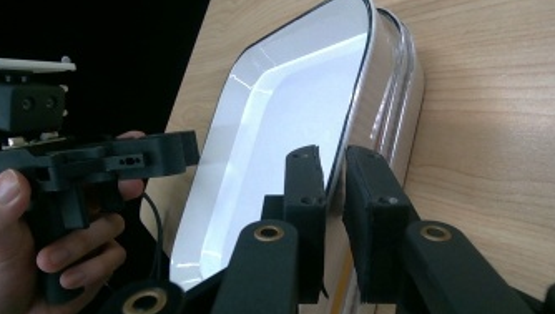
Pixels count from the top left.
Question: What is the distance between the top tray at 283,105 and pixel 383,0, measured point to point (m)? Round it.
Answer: Roughly 0.08 meters.

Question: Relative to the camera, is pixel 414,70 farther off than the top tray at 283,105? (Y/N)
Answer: N.

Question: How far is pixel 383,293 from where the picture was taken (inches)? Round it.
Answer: Roughly 3 inches.

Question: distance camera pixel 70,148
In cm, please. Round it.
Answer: Roughly 24 centimeters.

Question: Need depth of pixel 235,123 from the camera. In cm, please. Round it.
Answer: Roughly 24 centimeters.

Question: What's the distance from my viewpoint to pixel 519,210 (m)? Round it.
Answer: Roughly 0.10 meters.

